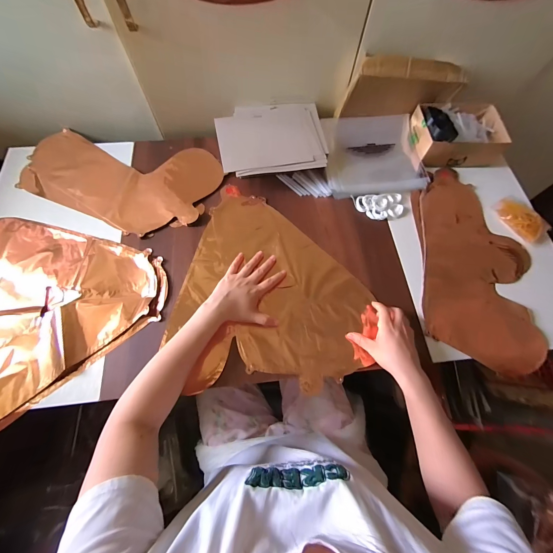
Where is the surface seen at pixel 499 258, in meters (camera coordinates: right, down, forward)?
(0.467, -0.039, 0.551)

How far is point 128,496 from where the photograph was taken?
269 mm

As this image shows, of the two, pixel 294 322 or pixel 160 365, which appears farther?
pixel 294 322

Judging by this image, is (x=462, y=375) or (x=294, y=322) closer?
(x=294, y=322)

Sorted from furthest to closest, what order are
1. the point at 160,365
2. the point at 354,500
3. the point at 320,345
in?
the point at 320,345
the point at 160,365
the point at 354,500

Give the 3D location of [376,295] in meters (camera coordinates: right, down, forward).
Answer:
(0.195, 0.037, 0.515)

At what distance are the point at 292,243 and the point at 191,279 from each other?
211 mm

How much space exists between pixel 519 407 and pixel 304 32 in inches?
46.54

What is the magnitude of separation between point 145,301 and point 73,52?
3.062ft

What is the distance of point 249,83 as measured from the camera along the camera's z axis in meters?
0.78

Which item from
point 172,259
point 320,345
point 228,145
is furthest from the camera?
point 228,145

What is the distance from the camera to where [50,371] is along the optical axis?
42.9 centimetres

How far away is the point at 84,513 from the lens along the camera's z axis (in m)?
0.25

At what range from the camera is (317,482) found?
290 mm

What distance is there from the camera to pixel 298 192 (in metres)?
0.59

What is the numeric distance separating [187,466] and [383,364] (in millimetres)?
711

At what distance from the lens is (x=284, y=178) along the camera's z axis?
1.991ft

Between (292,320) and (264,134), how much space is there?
0.42 m

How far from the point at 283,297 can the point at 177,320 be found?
7.80 inches

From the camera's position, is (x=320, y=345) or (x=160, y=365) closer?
(x=160, y=365)

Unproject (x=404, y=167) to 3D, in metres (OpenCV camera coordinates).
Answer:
(0.318, -0.271, 0.654)

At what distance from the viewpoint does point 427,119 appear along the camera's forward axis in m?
0.58

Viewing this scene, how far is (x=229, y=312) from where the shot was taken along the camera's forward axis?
1.463 ft
